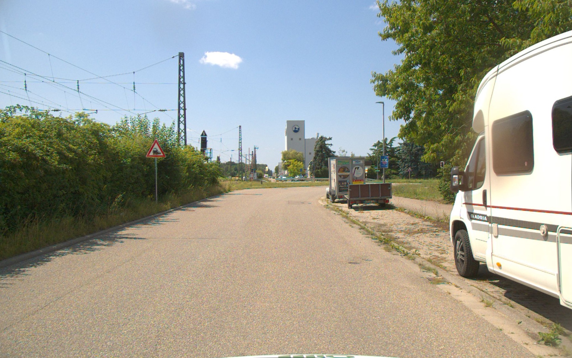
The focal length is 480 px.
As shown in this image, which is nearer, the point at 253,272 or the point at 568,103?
the point at 568,103

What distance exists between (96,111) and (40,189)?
29403 millimetres

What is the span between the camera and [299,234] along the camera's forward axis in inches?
491

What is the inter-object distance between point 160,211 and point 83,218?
5.88 meters

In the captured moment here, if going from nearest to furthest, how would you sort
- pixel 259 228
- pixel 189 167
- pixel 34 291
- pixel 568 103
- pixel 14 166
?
pixel 568 103, pixel 34 291, pixel 14 166, pixel 259 228, pixel 189 167

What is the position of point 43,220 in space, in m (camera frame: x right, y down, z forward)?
(-5.55, 0.94, 10.79)

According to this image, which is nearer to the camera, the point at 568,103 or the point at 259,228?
the point at 568,103

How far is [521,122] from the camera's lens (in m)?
5.47

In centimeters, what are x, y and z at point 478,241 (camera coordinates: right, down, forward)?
(268, 89, 687)

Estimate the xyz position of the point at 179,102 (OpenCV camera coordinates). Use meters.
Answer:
(-8.91, -5.58, 38.50)

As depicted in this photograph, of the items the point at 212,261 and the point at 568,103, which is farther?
the point at 212,261

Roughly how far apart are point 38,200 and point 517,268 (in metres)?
9.73

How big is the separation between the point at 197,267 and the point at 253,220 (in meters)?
8.13

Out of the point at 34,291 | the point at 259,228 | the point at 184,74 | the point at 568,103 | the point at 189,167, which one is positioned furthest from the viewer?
the point at 184,74

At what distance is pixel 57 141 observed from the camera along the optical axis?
10588mm

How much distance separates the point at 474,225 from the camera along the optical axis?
6963 mm

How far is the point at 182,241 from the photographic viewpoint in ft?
35.7

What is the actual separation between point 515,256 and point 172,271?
16.1ft

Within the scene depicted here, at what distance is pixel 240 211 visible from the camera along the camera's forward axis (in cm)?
2008

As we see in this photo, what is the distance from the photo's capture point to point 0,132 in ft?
33.9

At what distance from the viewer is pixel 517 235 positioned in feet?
18.0

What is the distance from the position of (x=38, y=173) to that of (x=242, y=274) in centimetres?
591

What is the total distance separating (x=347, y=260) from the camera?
28.5 feet
